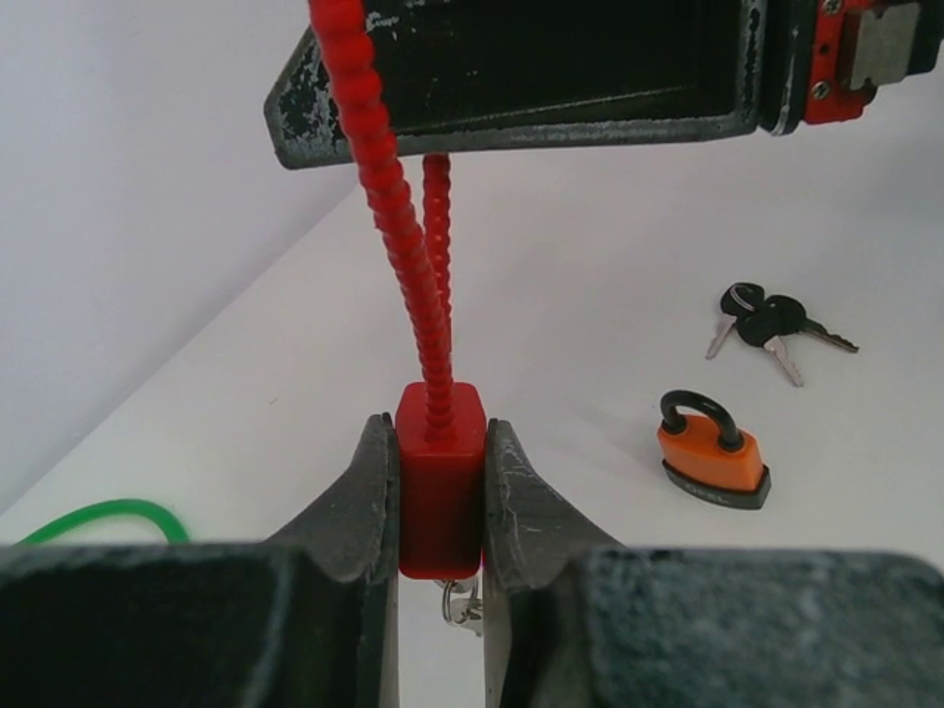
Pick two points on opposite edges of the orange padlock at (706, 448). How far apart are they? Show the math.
Real size ≈ 5.2 cm
Endpoints: (658, 429), (769, 474)
Size in the image = √((769 - 658)² + (474 - 429)²) = 120 px
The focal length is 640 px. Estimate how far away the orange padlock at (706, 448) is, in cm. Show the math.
Depth = focal length · real size / size in the image = 640 · 5.2 / 120 = 27.7 cm
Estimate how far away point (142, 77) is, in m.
0.534
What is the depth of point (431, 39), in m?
0.102
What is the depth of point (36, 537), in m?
0.508
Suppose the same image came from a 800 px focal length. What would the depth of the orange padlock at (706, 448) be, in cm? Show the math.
Depth = focal length · real size / size in the image = 800 · 5.2 / 120 = 34.7 cm
